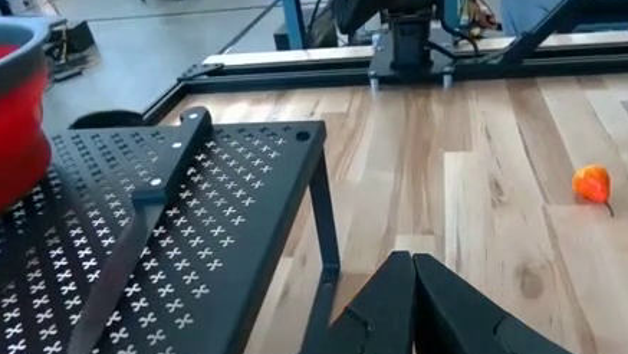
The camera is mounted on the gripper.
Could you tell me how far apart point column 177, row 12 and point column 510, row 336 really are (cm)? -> 533.2
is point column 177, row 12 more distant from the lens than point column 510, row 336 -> Yes.
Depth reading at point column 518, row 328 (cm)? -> 6.5
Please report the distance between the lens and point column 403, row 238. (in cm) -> 40.7
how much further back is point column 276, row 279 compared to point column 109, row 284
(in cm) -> 18.6
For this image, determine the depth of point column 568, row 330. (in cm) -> 29.7
